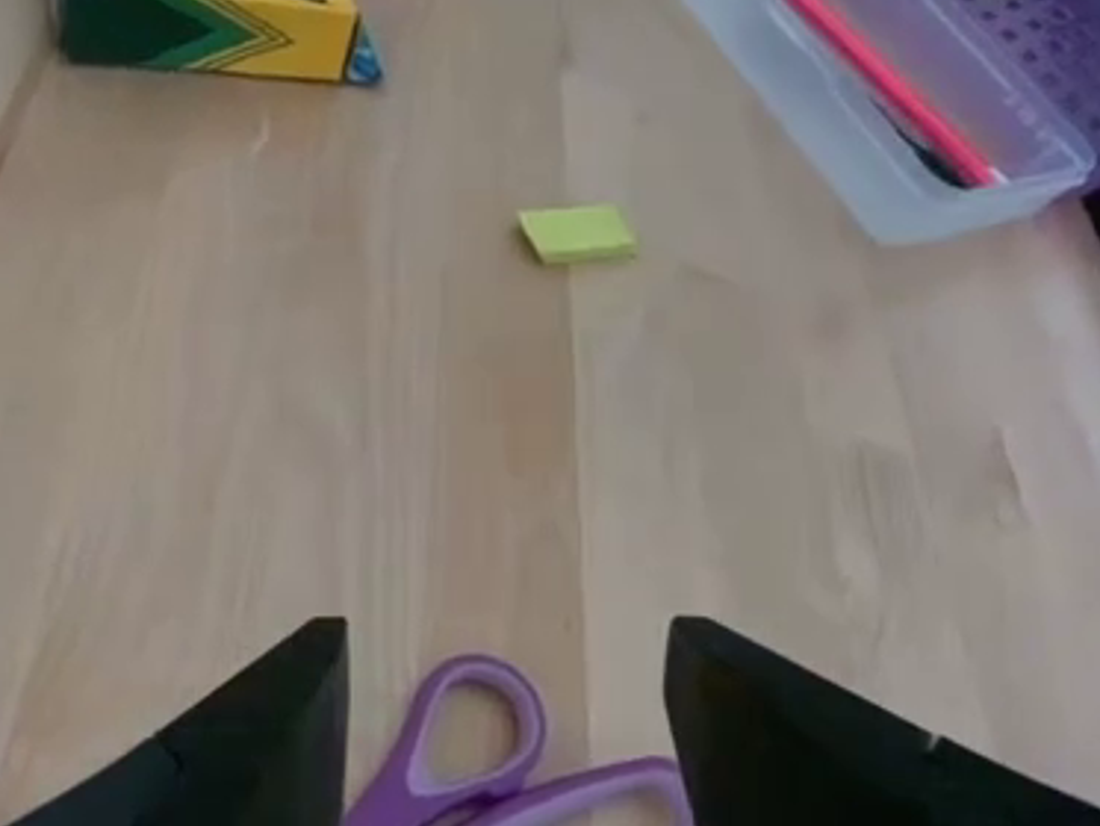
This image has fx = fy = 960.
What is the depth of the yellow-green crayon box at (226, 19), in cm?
31.6
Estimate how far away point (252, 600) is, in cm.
24.2
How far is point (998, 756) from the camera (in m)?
0.294
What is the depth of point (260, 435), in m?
0.267
